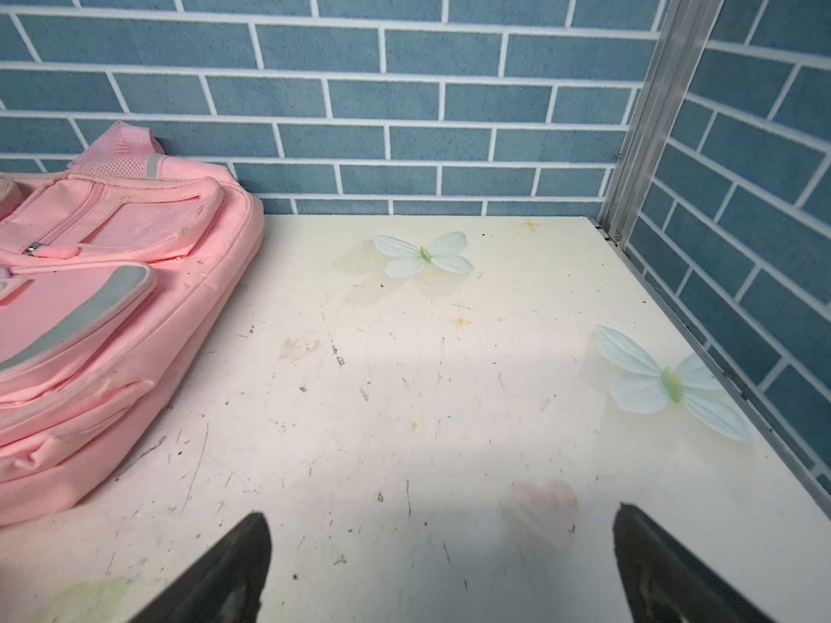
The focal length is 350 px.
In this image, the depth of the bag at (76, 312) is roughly 207 mm.
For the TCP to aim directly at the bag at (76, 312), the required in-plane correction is 210 mm to the left and 1 mm up.
